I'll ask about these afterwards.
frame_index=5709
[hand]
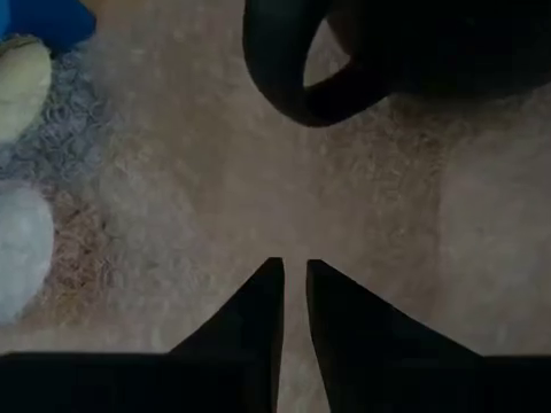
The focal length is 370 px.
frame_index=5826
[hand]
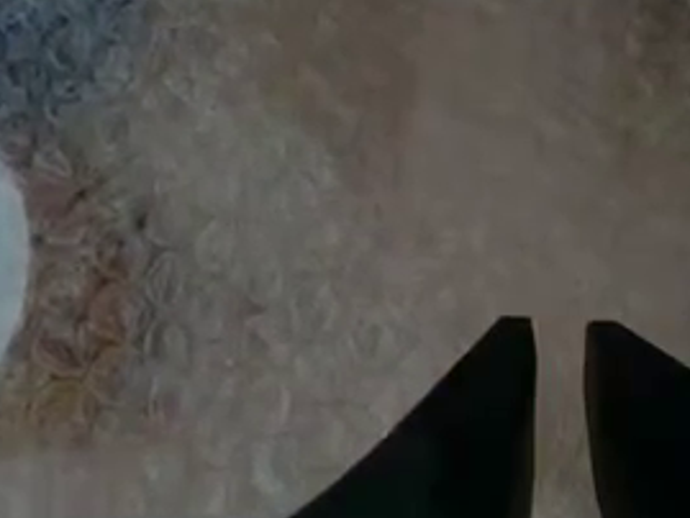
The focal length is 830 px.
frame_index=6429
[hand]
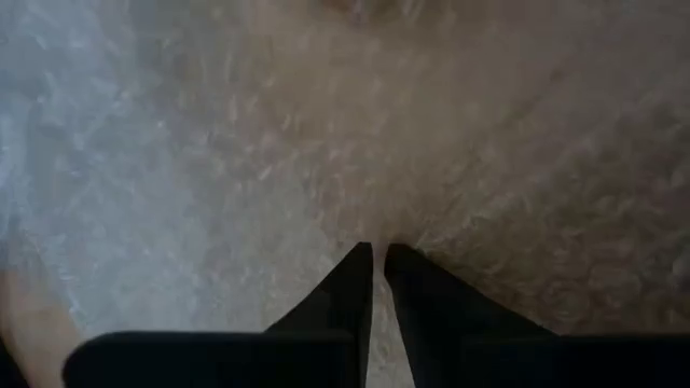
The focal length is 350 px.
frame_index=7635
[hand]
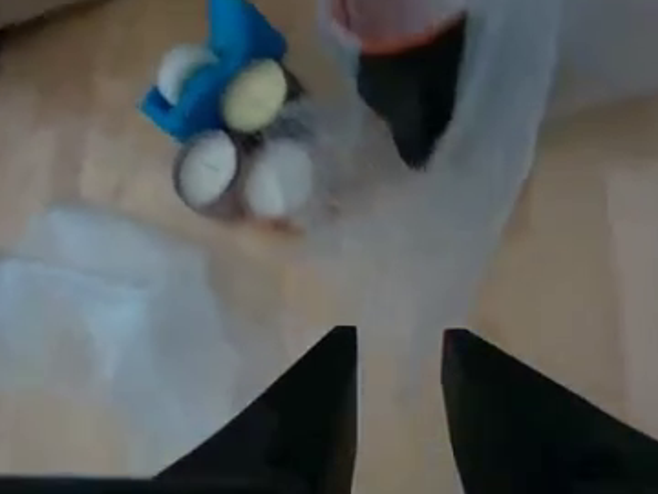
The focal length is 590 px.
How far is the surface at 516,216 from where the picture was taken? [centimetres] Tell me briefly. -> 36.5 cm, roughly.
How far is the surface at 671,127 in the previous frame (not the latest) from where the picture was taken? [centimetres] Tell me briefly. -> Maybe 6.8 cm.
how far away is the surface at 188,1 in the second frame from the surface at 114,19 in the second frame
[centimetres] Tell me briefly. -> Roughly 1.7 cm in a straight line.
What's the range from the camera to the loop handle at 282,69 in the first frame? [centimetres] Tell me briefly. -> About 8.1 cm from the camera.
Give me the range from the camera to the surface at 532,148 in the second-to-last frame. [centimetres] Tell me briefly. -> It's roughly 8.0 cm from the lens.
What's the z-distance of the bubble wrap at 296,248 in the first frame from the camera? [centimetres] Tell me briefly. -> Somewhere near 14.6 cm.
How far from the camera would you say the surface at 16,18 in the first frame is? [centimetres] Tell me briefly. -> The depth is 16.9 cm.
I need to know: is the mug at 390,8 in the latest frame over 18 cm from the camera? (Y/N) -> Y
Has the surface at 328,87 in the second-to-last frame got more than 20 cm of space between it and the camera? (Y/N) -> N
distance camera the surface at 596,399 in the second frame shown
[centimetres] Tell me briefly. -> About 9.4 cm.
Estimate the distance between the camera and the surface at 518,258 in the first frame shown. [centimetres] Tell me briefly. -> Maybe 12.8 cm.
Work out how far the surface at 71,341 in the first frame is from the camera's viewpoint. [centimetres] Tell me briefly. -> Looks like 15.5 cm.
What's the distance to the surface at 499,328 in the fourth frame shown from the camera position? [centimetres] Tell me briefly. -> 35.2 cm or so.
